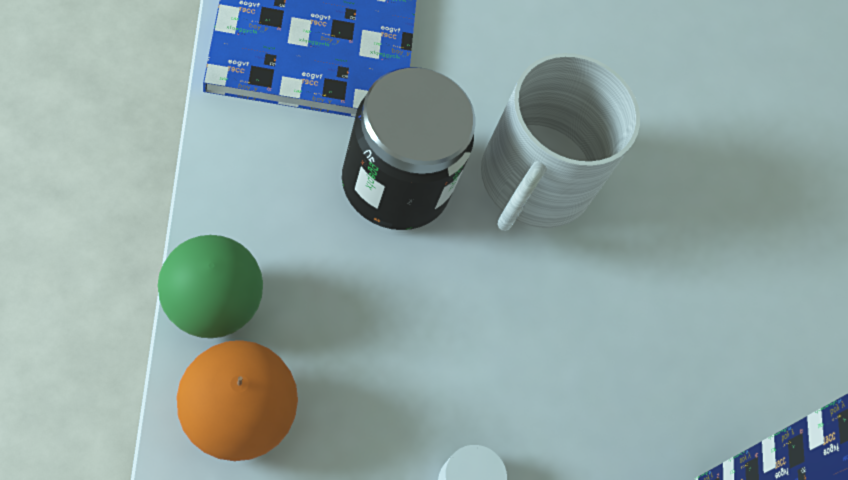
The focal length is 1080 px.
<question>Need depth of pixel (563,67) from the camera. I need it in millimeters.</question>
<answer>~763 millimeters</answer>
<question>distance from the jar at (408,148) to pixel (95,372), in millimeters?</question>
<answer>~886 millimeters</answer>
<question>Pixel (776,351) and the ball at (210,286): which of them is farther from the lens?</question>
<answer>Pixel (776,351)</answer>
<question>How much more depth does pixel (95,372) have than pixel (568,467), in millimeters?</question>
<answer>~708 millimeters</answer>
